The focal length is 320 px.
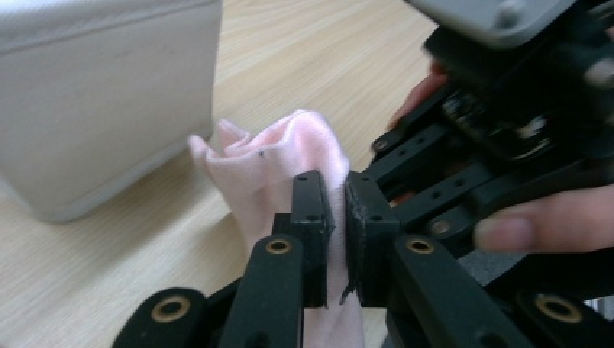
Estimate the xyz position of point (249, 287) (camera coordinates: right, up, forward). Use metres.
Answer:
(-0.011, -0.021, 0.058)

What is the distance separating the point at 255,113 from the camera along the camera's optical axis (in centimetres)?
23.4

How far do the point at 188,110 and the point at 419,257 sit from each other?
0.142 meters

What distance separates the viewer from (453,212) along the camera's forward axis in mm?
121

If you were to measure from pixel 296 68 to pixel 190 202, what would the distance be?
0.160 meters

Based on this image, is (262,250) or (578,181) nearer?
(262,250)

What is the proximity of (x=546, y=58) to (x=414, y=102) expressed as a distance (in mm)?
70

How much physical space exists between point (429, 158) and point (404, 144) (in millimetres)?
13

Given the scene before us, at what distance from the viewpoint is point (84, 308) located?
13.6cm

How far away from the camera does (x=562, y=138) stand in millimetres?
109

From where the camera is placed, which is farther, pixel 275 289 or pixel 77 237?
pixel 77 237

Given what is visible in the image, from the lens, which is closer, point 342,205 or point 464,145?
point 342,205

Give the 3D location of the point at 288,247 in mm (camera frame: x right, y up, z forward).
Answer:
(-4, -16, 70)

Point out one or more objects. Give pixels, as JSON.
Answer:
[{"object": "pink cloth", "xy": [277, 161]}]

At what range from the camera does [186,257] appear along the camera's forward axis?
162 millimetres

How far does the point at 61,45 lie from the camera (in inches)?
3.70

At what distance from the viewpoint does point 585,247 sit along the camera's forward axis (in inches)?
4.20

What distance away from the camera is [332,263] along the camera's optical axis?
9.0 centimetres
